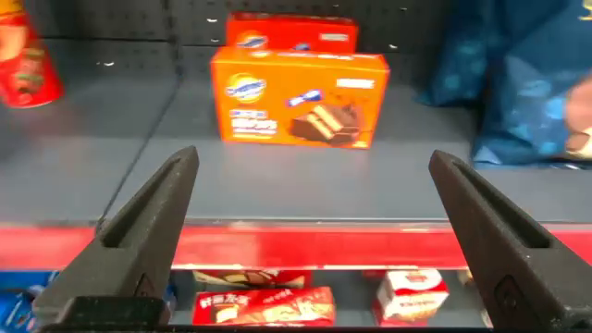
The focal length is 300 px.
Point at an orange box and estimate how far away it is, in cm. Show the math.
Pixel: (299, 97)
Opposite edges: (296, 144), (301, 52)
Apparent size = sqrt((301 - 296)^2 + (144 - 52)^2) = 92 px
True size ≈ 10.2 cm
Distance = focal length * true size / apparent size = 300 * 10.2 / 92 = 33.3 cm
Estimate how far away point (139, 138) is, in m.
0.356
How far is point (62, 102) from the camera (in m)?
0.403
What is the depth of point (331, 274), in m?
0.632
